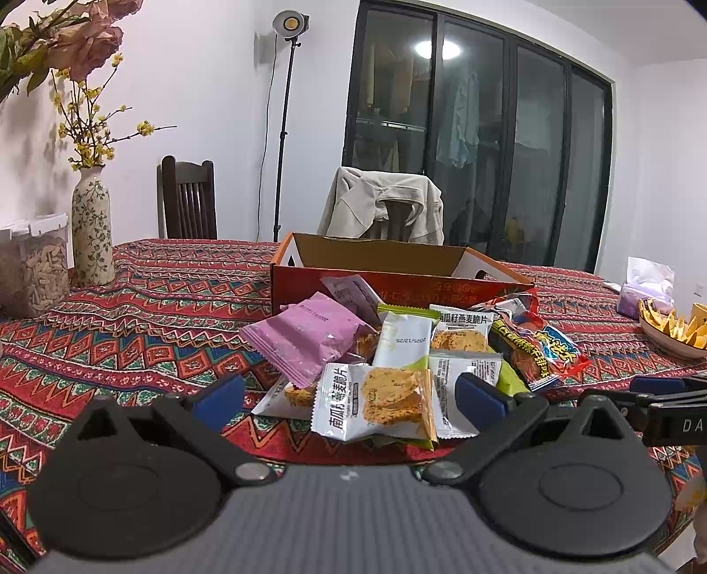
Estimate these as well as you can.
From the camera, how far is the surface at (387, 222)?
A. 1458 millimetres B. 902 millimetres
A
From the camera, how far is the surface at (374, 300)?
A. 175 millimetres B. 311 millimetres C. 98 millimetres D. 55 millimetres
B
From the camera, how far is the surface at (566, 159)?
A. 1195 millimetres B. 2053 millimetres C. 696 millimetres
B
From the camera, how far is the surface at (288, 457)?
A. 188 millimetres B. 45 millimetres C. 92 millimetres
A
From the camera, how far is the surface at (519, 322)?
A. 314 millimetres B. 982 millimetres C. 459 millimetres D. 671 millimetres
A
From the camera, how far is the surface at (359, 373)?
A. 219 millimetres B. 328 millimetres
A
